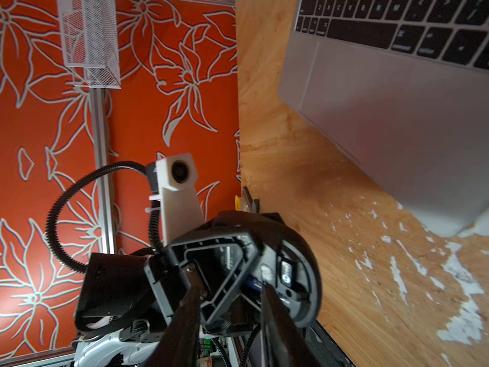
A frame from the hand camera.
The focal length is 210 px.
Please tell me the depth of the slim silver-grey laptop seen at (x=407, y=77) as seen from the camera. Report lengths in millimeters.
I'd say 160 mm.
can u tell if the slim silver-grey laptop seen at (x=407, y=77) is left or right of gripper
Confirmed: right.
